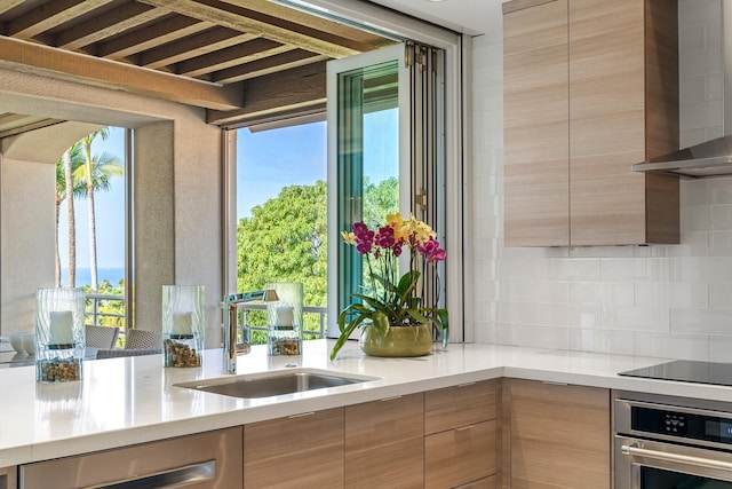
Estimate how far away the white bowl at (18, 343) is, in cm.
416.0
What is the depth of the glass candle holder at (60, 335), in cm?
219.7
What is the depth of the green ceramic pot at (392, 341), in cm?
290.2
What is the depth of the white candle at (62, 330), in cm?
217.8
